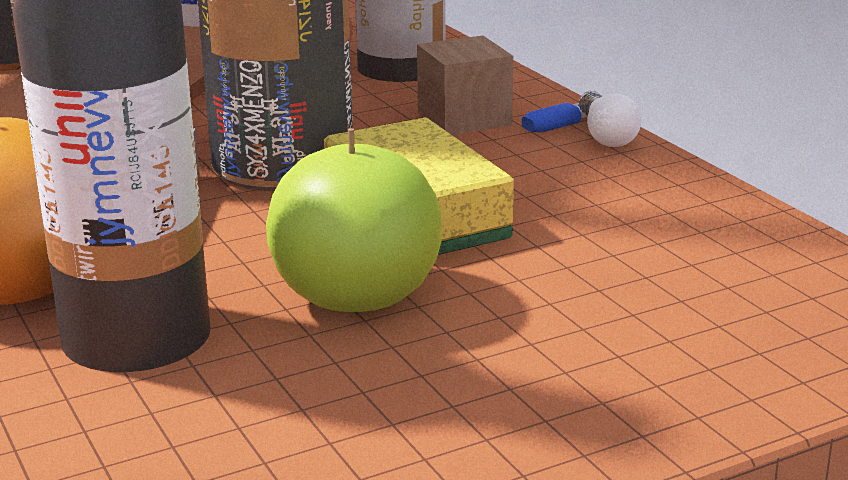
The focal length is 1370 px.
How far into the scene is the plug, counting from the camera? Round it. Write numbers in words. seventy-five centimetres
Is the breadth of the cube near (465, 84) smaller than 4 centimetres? no
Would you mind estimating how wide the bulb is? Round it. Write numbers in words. three centimetres
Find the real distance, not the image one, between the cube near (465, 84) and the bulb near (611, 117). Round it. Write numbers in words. eight centimetres
